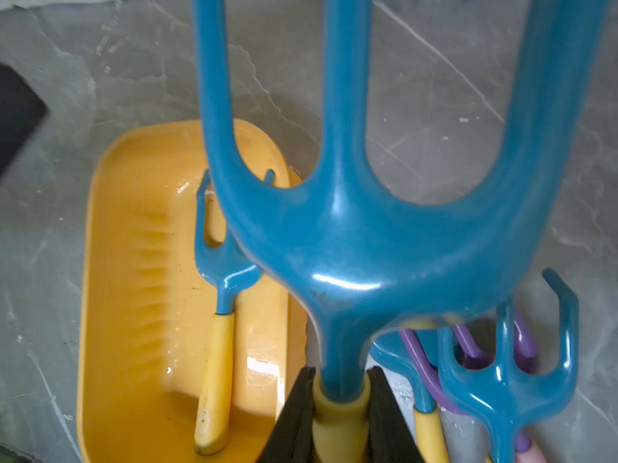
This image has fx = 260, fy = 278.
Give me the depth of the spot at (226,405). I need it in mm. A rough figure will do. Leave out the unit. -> 217
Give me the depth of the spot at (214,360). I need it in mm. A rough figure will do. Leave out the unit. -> 220
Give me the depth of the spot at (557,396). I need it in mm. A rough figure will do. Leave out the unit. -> 130
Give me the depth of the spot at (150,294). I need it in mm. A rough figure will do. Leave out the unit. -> 249
